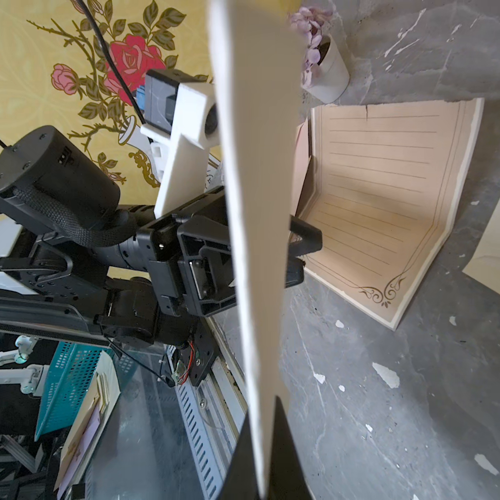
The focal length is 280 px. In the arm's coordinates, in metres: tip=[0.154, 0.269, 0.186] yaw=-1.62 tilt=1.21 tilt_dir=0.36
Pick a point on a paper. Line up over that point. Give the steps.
Paper: at (391, 153)
Going straight down, the gripper lands at: (447, 431)
Gap right in the image ≈ 0.029 m (measured parallel to the ground, though from here the point appears left of the landing spot)
Gap up in the image ≈ 0.221 m
Image right, in the arm's axes = (cos(yaw), sin(yaw)) = (cos(-1.62), sin(-1.62)) = (-0.049, -0.999)
Image up, in the arm's axes = (-sin(yaw), cos(yaw)) = (0.999, -0.049)
Move = gap right * image right + gap up * image up = 0.029 * (-0.049, -0.999) + 0.221 * (0.999, -0.049) = (0.219, -0.040) m
Goal = tip + move = (0.154, 0.269) + (0.219, -0.040) = (0.373, 0.229) m
Distance to move = sqrt(0.219^2 + (-0.040)^2) = 0.223 m
Already lined up (within 0.02 m)? 0.223 >= 0.02, so no
